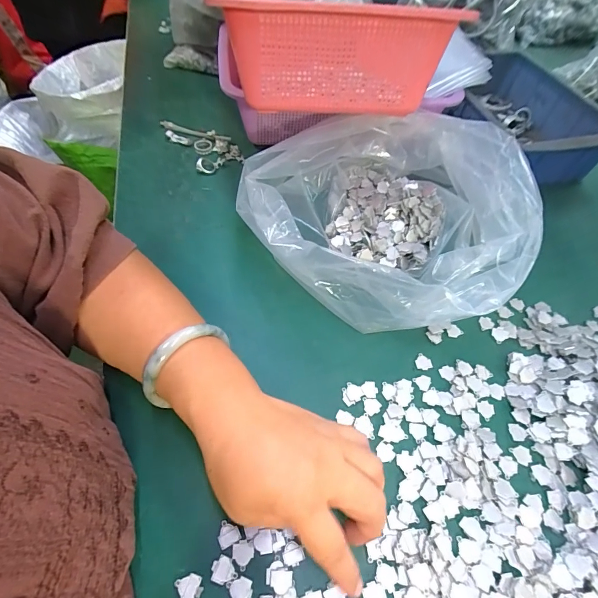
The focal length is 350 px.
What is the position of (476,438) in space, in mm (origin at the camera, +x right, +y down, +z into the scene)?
(142, 112, 278)

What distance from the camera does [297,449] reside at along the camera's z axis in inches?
7.94

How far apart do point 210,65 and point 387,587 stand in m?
0.690

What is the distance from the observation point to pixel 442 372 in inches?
12.29

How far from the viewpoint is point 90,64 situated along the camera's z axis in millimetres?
830

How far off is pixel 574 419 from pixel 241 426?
10.59 inches

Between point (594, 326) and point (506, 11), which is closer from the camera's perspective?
point (594, 326)

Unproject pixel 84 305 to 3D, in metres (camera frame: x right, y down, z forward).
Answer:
(-0.146, 0.005, 0.238)

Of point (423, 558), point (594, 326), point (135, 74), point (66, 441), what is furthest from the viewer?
point (135, 74)

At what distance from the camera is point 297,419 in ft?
0.742

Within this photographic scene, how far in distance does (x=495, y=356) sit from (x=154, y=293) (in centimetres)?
30.3

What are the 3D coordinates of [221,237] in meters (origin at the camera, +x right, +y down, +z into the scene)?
(-0.084, -0.066, 0.381)

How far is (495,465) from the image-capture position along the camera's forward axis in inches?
10.50

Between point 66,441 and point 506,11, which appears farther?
point 506,11

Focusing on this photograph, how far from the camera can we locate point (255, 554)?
0.735 feet

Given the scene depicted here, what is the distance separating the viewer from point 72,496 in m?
0.163

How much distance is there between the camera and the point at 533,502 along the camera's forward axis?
0.256m

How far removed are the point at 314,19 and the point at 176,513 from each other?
0.380 meters

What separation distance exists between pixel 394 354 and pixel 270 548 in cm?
18.2

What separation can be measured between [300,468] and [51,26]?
3.786 feet

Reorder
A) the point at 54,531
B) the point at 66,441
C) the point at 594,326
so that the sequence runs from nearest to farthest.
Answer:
the point at 54,531 < the point at 66,441 < the point at 594,326

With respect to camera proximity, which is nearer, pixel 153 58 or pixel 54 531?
pixel 54 531

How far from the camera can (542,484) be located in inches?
10.39
